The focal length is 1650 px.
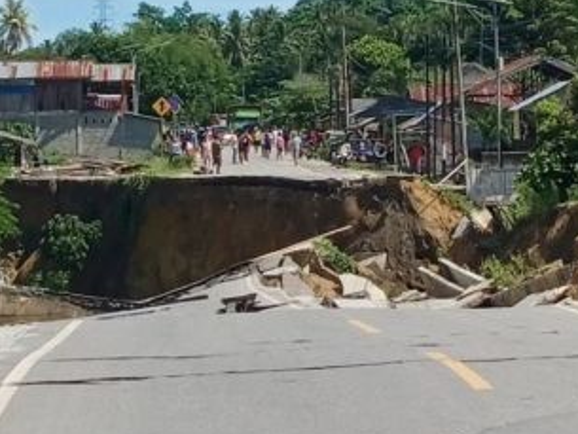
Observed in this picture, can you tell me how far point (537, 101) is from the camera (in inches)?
2485

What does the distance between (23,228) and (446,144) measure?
2212 centimetres

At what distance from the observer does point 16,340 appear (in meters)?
20.5

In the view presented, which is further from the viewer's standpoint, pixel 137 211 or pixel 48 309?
pixel 137 211

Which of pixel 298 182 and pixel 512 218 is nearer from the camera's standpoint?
pixel 512 218

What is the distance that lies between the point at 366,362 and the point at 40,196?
54.6m

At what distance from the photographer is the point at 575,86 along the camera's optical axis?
143ft

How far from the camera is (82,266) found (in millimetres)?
66405

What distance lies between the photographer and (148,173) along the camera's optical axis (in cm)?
6864

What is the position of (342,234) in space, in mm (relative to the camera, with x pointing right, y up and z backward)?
(1776, -565, -55480)

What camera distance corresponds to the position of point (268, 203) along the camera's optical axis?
61270mm

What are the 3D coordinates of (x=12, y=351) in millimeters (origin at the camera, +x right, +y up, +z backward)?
(-3073, -1490, -18420)

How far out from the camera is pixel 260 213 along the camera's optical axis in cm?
6151

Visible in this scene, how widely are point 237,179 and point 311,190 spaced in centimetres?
452

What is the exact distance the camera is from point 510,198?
55.2 meters

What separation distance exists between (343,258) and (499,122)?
439 inches

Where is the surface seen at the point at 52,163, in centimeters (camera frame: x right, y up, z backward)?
(-1142, 256, -7942)

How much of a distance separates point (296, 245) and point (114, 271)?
14006mm

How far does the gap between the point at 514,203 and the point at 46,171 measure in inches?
1125

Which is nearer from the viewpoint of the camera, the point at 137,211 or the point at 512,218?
the point at 512,218

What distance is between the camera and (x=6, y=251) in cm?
6733
